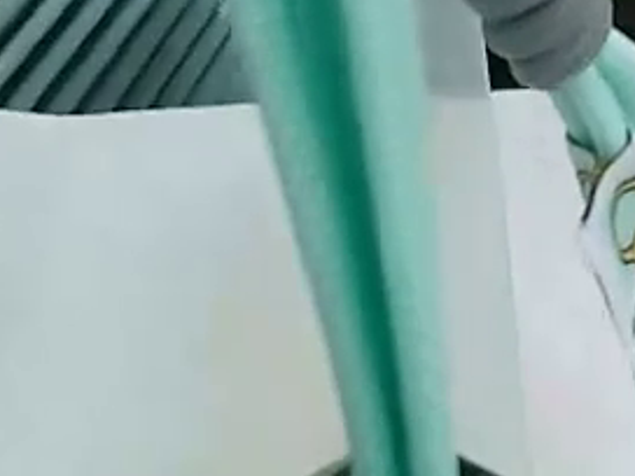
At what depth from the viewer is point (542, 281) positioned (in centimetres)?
32.0

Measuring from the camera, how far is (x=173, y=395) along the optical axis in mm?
341

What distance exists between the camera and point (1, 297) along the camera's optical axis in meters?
0.40

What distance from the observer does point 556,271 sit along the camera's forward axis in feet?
1.05

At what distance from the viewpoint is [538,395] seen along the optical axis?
29.4 centimetres

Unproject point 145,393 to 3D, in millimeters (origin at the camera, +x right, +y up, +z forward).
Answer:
(-54, -50, 345)

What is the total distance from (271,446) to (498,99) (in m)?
0.15

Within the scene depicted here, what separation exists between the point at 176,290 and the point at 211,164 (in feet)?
0.20

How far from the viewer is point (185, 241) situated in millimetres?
389

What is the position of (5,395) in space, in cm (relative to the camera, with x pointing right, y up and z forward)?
(-10.2, -5.3, 36.6)

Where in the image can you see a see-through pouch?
(321, 110)

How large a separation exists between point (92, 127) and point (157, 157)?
0.143 ft

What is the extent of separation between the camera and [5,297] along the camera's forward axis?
401 millimetres

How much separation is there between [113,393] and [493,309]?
126 mm

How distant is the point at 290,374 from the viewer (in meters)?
0.33
